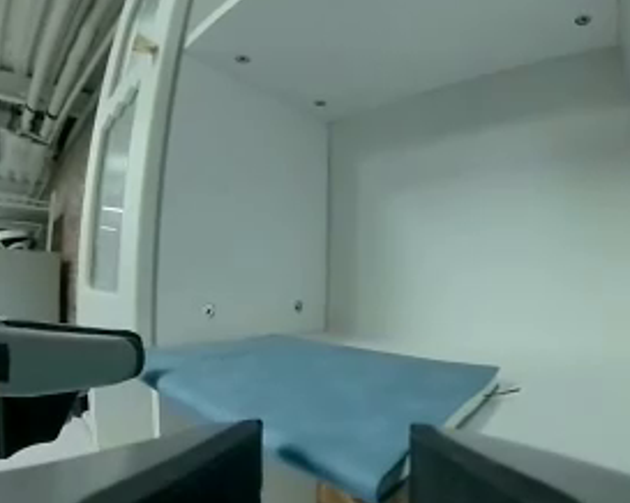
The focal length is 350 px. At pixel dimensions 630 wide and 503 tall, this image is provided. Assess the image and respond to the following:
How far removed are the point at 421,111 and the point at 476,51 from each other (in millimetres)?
106

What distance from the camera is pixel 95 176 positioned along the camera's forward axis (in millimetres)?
482

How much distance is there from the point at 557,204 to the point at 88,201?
618 mm

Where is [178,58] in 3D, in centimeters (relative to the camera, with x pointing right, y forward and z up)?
(-14.5, 33.4, 20.3)

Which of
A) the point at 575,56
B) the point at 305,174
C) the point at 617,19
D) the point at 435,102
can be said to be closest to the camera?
the point at 617,19

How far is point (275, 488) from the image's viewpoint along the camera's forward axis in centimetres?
39.8

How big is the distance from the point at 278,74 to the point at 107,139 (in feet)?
0.95

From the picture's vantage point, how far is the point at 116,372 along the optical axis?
17.1 cm

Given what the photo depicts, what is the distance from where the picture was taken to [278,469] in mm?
406

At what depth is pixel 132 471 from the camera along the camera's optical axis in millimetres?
69

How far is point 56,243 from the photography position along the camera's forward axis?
2.52 metres

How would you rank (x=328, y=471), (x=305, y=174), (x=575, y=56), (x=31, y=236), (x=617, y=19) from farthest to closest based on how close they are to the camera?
(x=31, y=236) > (x=305, y=174) > (x=575, y=56) > (x=617, y=19) > (x=328, y=471)

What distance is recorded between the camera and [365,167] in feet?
1.51

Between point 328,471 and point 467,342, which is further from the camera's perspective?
point 467,342

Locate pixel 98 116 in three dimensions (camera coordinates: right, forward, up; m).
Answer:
(-0.364, 0.519, 0.225)

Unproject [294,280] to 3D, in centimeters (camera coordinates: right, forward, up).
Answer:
(-2.7, 44.3, -3.7)

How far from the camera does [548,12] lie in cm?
23.8

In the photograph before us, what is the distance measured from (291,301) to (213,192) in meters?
0.17

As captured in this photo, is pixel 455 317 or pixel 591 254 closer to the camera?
pixel 591 254

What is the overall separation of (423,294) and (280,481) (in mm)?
303

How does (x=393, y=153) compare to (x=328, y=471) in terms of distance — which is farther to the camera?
(x=393, y=153)

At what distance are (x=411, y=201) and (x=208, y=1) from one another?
34.4 cm

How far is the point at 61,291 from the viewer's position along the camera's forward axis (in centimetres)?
222.6
